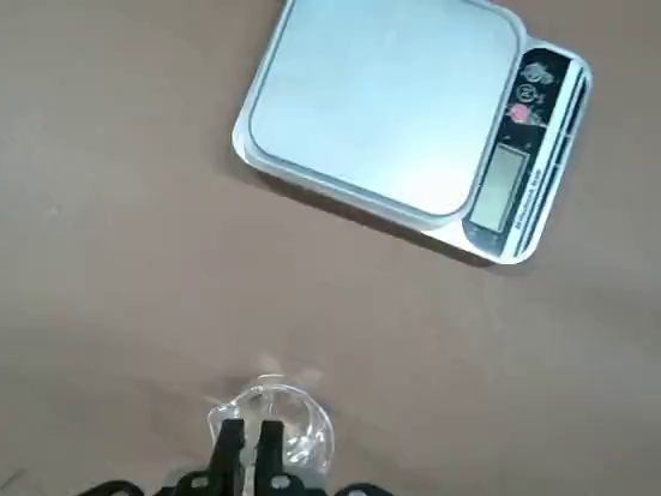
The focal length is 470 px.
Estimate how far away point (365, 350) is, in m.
0.302
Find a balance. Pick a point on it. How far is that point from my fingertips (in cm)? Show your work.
Where the fingertips would meet: at (254, 446), depth ≈ 15.6 cm
Balance: at (398, 115), depth ≈ 27.6 cm
Forward = object depth − fingertip depth = 27.6 − 15.6 = 12.0 cm
Right of the fingertips ≈ 8.0 cm
Down from the fingertips ≈ -15.7 cm
Straight-line distance = √(forward² + right² + down²) = √(12.0² + 8.0² + (-15.7)²) = 21.3 cm
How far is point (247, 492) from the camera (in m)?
0.263
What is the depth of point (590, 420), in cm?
30.2
